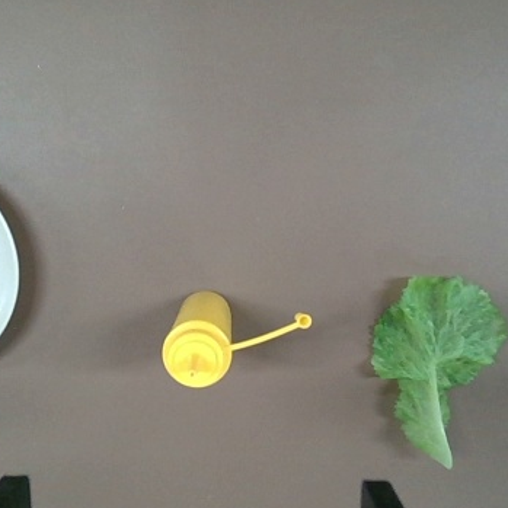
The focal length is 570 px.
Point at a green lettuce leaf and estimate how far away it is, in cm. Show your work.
Position in the image: (443, 332)
Endpoints: (401, 423), (462, 279)
Apparent size = sqrt((462 - 401)^2 + (423 - 279)^2) = 156 px
Real size ≈ 14.2 cm
Depth = focal length * real size / apparent size = 570 * 14.2 / 156 = 51.9 cm
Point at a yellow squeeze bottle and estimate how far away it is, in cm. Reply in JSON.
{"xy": [197, 347], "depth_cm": 37.6}
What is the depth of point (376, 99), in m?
0.49
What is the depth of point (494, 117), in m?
0.49
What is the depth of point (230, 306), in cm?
52.3
